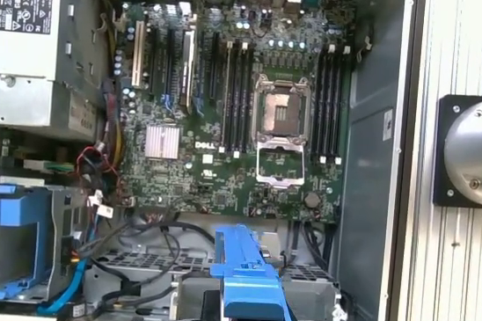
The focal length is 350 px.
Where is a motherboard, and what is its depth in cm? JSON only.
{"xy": [234, 91], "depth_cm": 46.5}
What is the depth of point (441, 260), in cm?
50.3
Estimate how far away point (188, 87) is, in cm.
39.6
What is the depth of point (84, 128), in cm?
40.8
